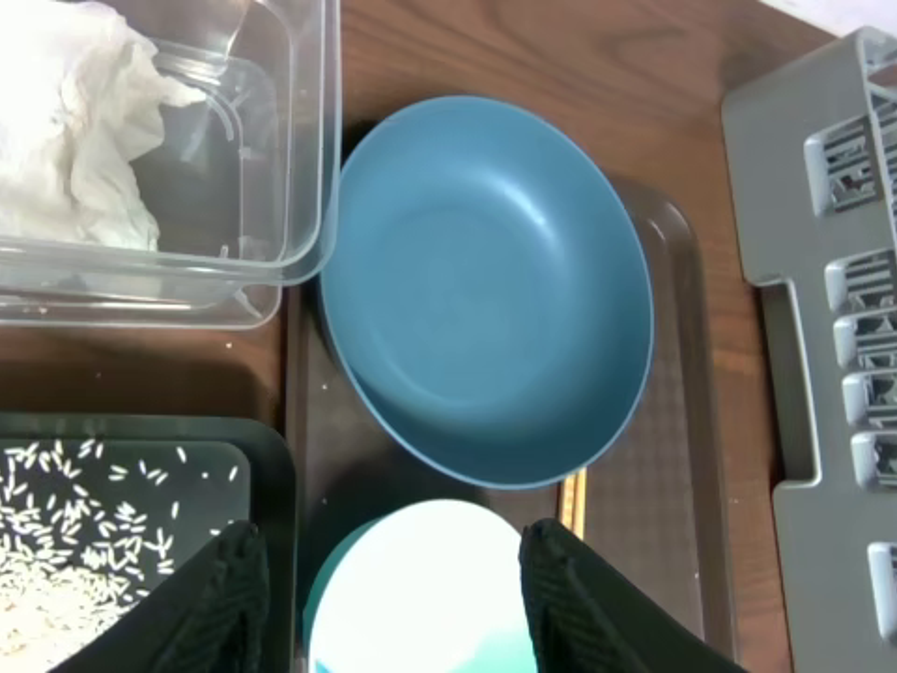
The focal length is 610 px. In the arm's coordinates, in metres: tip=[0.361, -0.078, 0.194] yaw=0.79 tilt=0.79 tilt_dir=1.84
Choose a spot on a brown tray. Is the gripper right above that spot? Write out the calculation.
Brown tray: pixel (656, 498)
Spot straight below the gripper: (183, 495)
Gap right in the picture ≈ 0.295 m
Gap up in the picture ≈ -0.005 m
Picture right, in the arm's axes = (cos(yaw), sin(yaw)) = (cos(0.79), sin(0.79)) = (0.704, 0.710)
Picture up, in the arm's axes = (-sin(yaw), cos(yaw)) = (-0.710, 0.704)
Move = gap right * picture right + gap up * picture up = 0.295 * (0.704, 0.710) + (-0.005) * (-0.710, 0.704) = (0.211, 0.206) m
New position = tip + move = (0.361, -0.078) + (0.211, 0.206) = (0.572, 0.128) m
Distance to move = sqrt(0.211^2 + 0.206^2) = 0.295 m
Lined up (within 0.02 m)? 0.295 >= 0.02, so no
